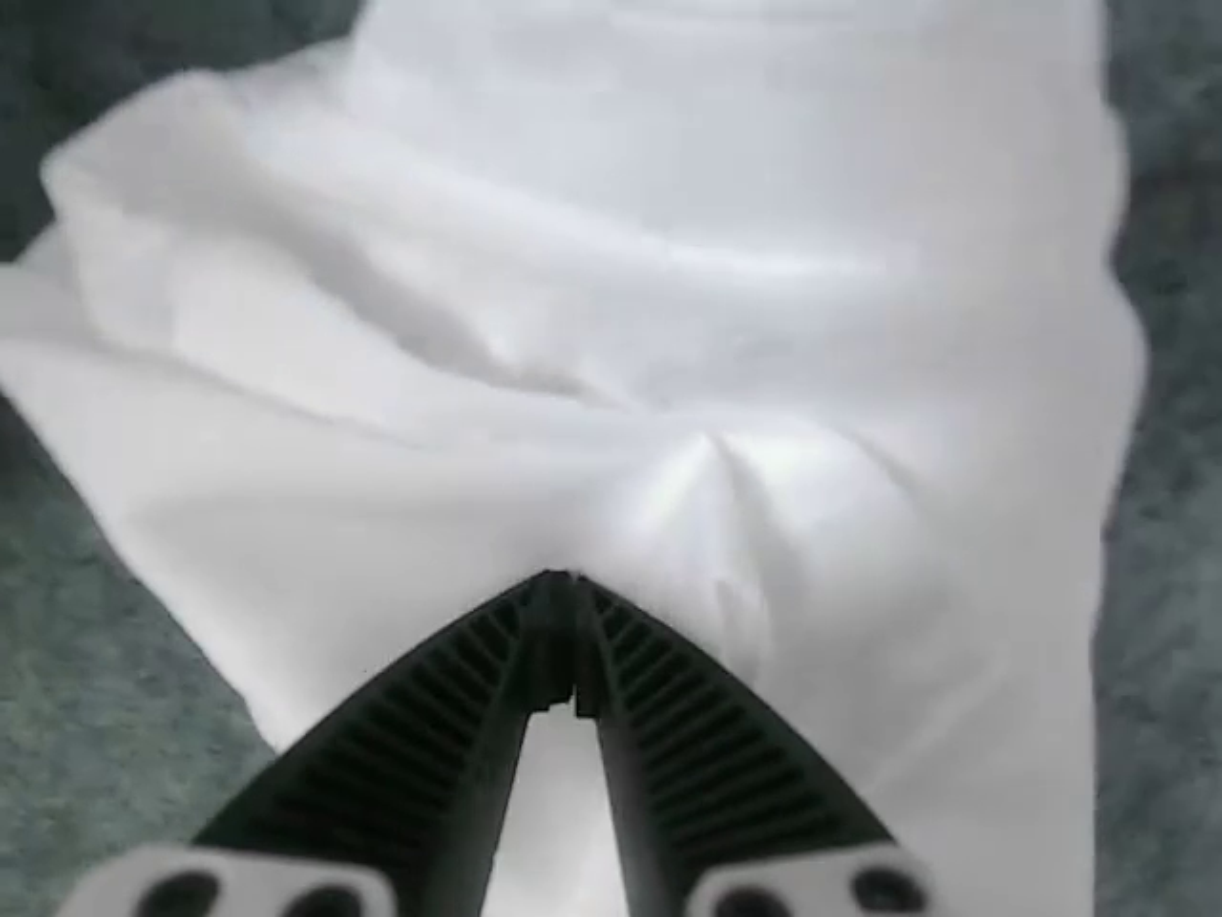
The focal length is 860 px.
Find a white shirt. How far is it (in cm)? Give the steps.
Position in the image: (726, 289)
Edges: (56, 458), (1121, 458)
Span in pixels = 1121 − 56 = 1065 px
True span ≈ 14.1 cm
Depth = focal length × true span ÷ span in pixels = 860 × 14.1 ÷ 1065 = 11.4 cm
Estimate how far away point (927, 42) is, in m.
0.09
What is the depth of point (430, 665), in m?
0.10
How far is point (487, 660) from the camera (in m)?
0.11
